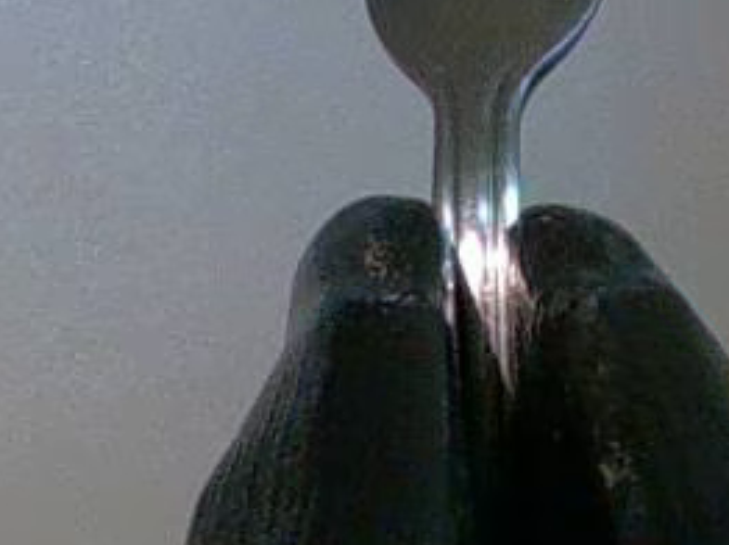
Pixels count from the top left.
Comparing the surface at (87, 357) and the surface at (638, 348), the more distant object is the surface at (87, 357).
From where the picture was taken, the surface at (371, 340) is about 3 inches away.
Of the surface at (560, 457) and the surface at (716, 145), the camera is farther from the surface at (716, 145).
